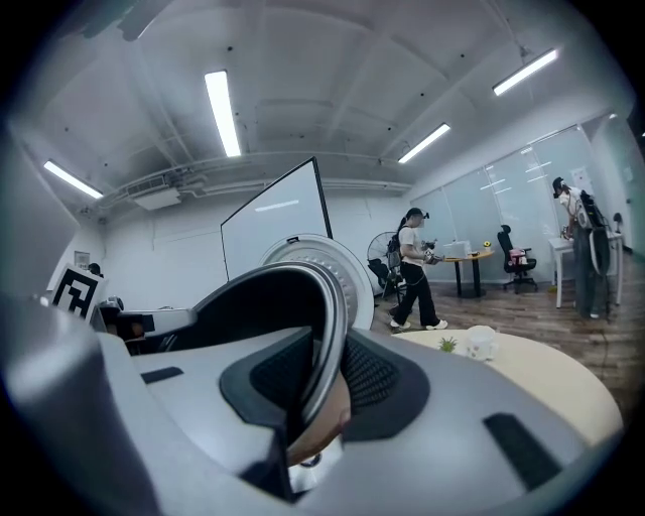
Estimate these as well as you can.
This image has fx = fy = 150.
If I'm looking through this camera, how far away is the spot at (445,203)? 3.0 meters
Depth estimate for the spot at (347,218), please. 3.5 meters
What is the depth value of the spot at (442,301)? 2.3 meters
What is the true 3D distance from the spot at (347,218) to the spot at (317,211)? 2.9 meters
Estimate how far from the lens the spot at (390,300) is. 3.1 meters
